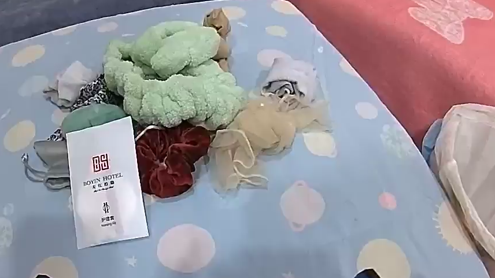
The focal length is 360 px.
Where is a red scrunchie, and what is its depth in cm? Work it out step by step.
Position in the image: (170, 162)
Edge pixels: (138, 165), (201, 158)
Apparent span = sqrt((201 - 138)^2 + (165 - 158)^2) = 63 px
Physical span ≈ 5.8 cm
Depth = focal length * physical span / apparent span = 360 * 5.8 / 63 = 33.1 cm
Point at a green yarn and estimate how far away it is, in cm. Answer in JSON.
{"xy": [170, 76], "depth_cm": 33.8}
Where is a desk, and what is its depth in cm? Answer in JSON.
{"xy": [179, 258], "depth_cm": 28.8}
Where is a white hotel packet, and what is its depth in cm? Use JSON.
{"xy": [107, 181], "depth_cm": 31.1}
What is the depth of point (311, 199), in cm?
31.5
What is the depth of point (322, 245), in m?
0.286
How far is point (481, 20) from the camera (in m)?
0.476
